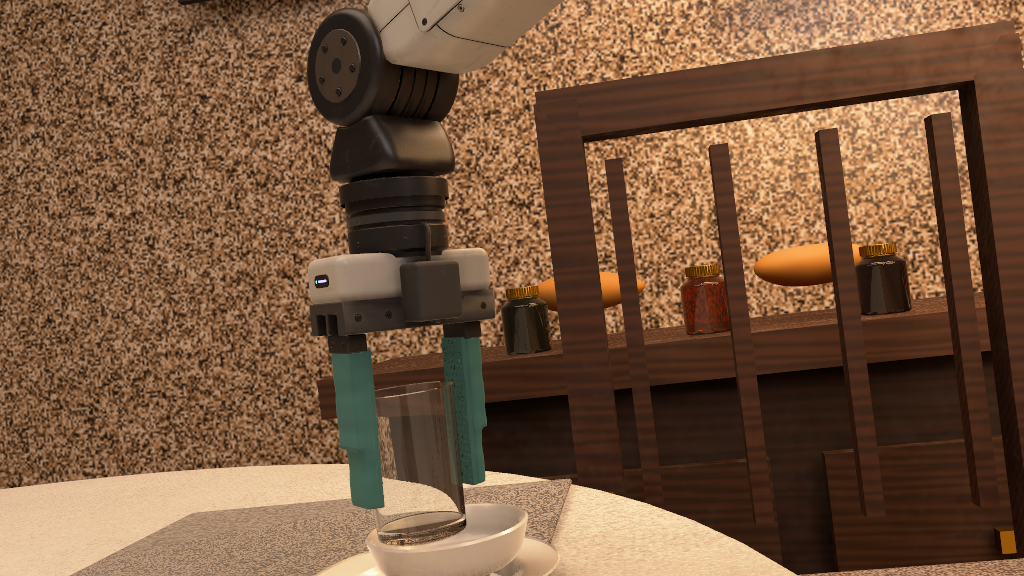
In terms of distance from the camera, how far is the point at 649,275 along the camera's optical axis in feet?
9.327

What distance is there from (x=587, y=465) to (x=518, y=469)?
0.426 meters

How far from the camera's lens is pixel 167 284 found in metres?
3.065

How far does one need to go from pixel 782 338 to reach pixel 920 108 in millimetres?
1390

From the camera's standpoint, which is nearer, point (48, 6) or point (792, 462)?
point (792, 462)

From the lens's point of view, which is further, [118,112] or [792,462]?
[118,112]

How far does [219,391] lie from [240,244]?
0.496m

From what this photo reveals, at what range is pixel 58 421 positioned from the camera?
10.241 ft

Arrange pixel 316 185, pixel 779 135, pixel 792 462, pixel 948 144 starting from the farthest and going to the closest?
pixel 316 185 → pixel 779 135 → pixel 792 462 → pixel 948 144

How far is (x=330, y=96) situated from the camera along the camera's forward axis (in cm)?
56.6

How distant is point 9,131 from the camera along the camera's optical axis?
314.5 centimetres

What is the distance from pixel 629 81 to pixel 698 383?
655mm

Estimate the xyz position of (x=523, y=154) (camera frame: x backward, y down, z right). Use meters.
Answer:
(-2.897, -0.425, 0.037)

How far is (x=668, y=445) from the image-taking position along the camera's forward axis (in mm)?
1800

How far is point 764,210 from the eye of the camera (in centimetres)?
279.4

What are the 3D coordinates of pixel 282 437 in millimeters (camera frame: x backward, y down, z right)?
(-3010, 495, -760)

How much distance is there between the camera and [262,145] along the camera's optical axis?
9.900 ft

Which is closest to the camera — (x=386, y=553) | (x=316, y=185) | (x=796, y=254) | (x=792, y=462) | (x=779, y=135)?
(x=386, y=553)

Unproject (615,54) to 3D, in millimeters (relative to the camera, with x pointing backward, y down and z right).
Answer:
(-2856, -733, 325)

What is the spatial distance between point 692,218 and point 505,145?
63.4cm

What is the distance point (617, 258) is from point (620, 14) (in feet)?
5.355

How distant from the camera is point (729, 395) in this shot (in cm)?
178.3
